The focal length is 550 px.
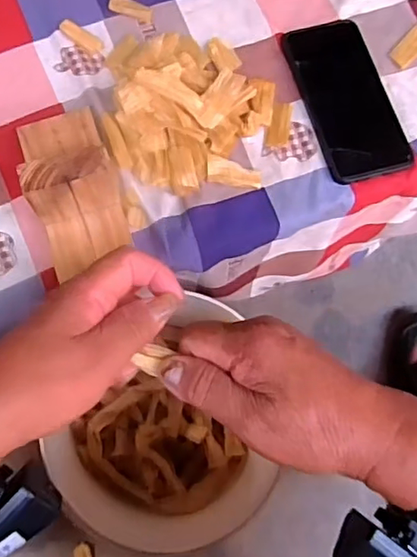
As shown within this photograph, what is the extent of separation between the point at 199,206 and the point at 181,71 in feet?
0.410

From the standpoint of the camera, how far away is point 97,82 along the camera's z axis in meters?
0.503

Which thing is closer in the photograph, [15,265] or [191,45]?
[15,265]

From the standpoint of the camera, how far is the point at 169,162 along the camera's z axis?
48.7 cm

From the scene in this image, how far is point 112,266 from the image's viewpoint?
0.315 metres

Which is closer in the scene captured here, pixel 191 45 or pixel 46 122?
pixel 46 122

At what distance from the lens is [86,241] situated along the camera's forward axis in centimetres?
44.9

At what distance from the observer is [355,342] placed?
0.860 metres

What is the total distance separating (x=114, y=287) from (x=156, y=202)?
7.13 inches

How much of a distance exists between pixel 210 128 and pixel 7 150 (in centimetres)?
18.8

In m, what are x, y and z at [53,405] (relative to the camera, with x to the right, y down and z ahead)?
(-0.081, 0.064, 0.287)

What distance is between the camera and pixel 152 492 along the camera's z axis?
660mm

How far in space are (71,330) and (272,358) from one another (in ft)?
0.354

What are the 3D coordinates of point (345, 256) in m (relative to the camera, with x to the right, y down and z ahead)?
(0.173, -0.033, 0.727)

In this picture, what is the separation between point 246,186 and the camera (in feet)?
1.621

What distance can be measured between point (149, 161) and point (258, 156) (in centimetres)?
10.2

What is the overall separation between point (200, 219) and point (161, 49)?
160 millimetres

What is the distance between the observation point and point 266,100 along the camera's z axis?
516mm

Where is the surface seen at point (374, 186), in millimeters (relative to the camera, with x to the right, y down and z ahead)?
(149, -87, 512)

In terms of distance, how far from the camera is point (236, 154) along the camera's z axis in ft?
1.666
